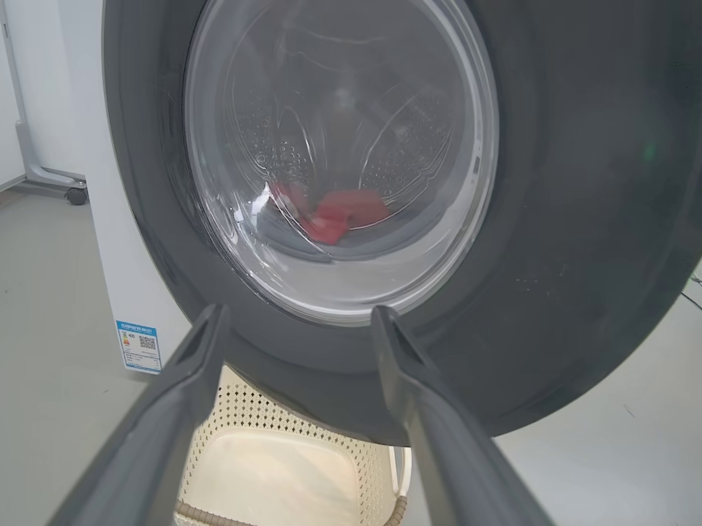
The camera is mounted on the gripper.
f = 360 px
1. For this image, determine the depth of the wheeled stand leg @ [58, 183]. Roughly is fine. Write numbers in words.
one hundred six centimetres
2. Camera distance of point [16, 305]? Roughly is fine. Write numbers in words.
sixty-six centimetres
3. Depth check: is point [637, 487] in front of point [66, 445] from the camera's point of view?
no
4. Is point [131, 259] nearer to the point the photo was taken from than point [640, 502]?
yes
